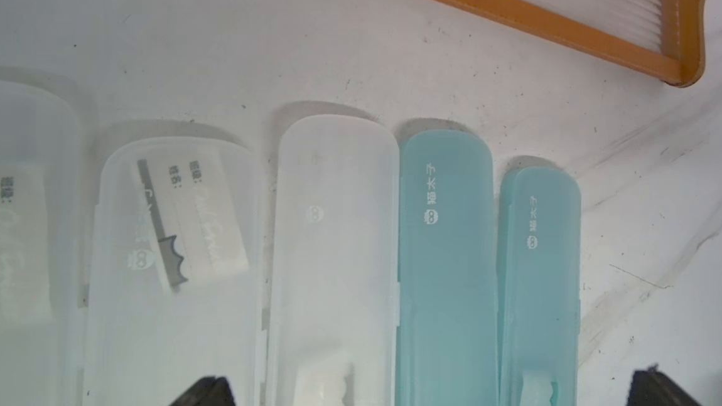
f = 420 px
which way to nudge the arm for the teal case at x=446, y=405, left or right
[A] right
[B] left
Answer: A
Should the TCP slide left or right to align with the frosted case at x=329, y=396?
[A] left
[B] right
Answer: A
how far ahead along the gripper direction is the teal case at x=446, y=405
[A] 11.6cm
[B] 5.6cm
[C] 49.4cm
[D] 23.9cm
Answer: A
